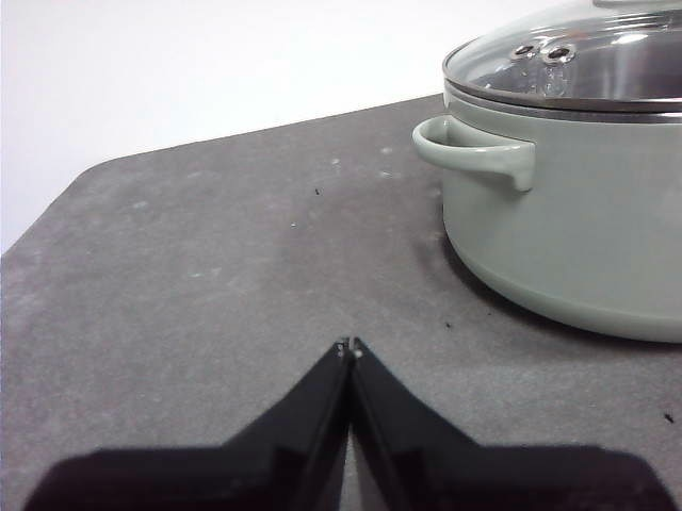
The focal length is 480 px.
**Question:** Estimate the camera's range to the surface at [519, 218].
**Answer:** approximately 24.9 cm

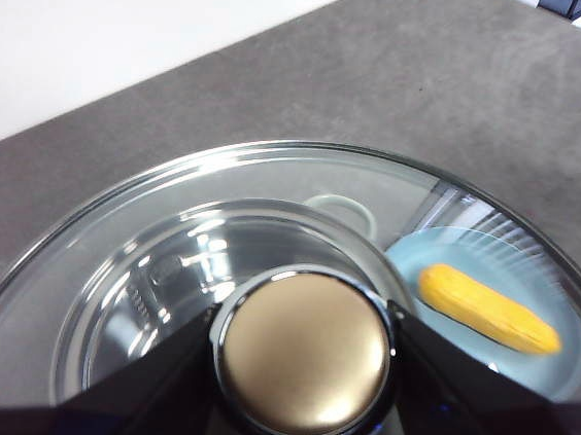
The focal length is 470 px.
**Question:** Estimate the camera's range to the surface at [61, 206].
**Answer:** approximately 57.3 cm

